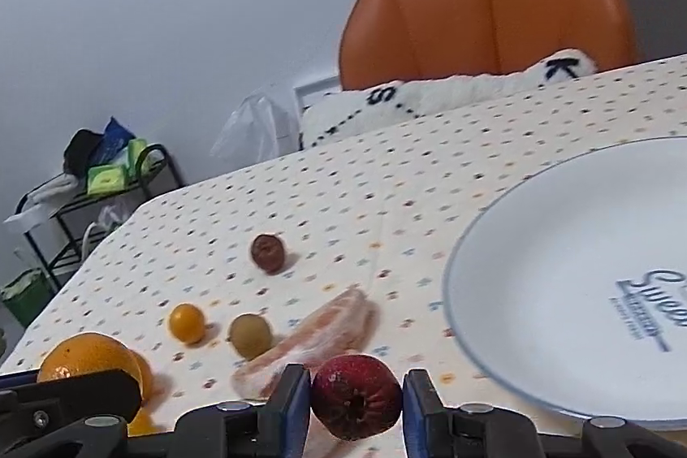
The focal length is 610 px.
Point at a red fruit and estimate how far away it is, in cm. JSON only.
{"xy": [353, 390], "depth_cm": 13.2}
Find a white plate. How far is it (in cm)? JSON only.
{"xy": [660, 283], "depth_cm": 26.4}
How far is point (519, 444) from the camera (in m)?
0.086
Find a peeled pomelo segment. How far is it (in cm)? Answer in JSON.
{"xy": [335, 328], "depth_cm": 30.5}
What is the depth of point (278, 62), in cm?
179.8
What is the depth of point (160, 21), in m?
1.765
